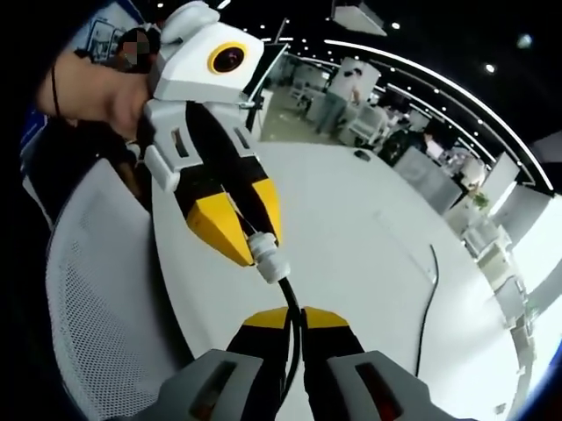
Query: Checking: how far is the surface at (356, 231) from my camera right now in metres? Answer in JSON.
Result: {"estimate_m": 0.457}
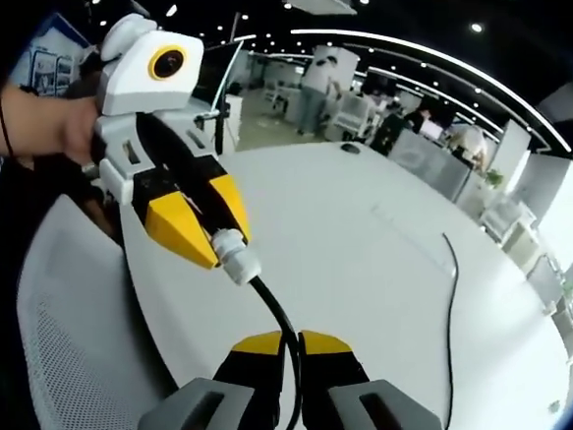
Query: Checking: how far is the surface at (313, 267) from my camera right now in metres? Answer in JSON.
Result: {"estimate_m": 0.353}
